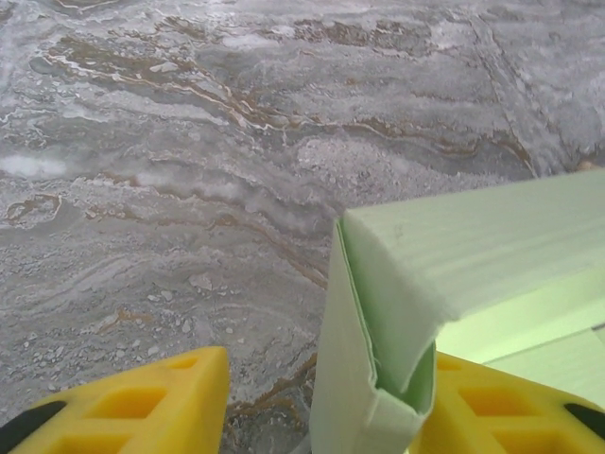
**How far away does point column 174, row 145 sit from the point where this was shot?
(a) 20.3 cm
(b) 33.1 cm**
a

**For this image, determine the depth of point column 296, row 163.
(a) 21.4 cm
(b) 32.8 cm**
a

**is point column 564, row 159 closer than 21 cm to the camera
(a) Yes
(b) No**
b

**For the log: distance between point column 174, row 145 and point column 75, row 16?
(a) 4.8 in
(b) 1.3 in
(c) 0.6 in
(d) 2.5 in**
a

